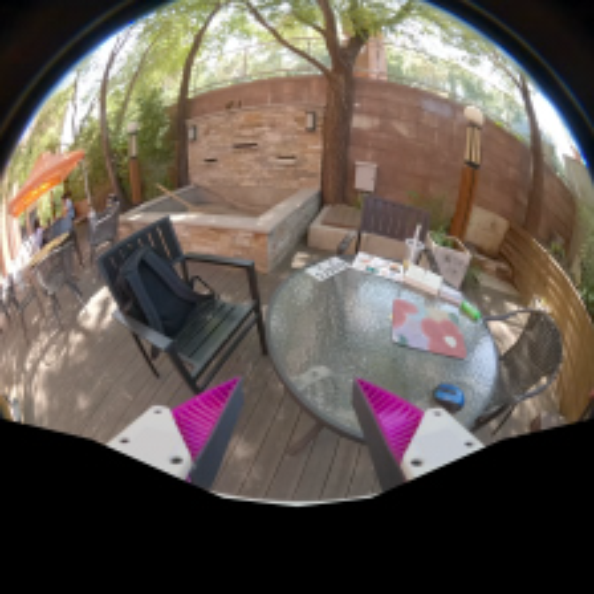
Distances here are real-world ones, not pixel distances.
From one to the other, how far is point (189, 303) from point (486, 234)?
409.6 centimetres

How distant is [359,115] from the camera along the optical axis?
2.56 m

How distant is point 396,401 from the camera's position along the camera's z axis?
4.54 inches

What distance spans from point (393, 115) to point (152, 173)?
418.3 centimetres

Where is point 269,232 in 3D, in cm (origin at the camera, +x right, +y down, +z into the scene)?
(-24.4, -55.4, 194.5)

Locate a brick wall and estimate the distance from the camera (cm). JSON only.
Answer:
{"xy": [293, 133], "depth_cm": 285.6}

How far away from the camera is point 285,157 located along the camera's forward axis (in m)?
3.13

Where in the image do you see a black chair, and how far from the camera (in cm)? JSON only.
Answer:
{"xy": [176, 293], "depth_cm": 100.8}

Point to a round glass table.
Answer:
[340,340]

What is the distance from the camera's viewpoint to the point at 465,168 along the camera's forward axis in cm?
164.6

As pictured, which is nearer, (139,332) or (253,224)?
(139,332)

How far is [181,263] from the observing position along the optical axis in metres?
1.17

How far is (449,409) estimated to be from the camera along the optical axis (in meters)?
0.40

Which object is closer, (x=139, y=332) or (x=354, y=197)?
(x=139, y=332)

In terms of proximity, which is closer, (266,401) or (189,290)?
(189,290)

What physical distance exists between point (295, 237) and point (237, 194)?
6.107 feet

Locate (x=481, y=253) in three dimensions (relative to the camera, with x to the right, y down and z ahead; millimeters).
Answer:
(3018, -705, 2848)

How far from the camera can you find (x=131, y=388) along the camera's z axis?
1.12 m

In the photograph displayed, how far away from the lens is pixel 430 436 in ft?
0.24

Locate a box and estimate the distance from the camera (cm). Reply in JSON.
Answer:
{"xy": [441, 258], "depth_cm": 176.5}

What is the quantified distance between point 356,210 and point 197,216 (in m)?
2.12
